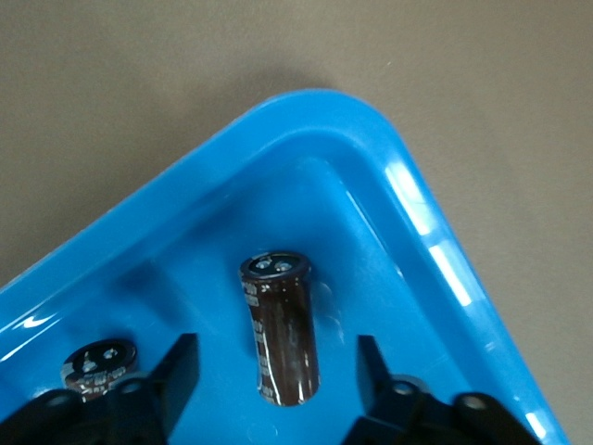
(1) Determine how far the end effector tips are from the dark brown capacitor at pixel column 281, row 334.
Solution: 2.8 cm
